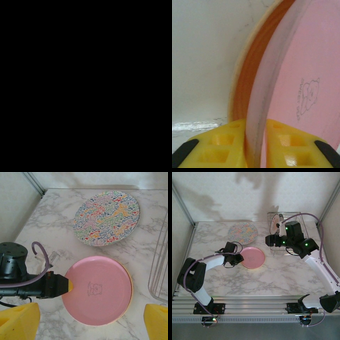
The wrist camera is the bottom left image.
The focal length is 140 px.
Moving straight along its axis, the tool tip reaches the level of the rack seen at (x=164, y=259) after 29 cm.
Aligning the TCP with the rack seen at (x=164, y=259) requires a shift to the right.
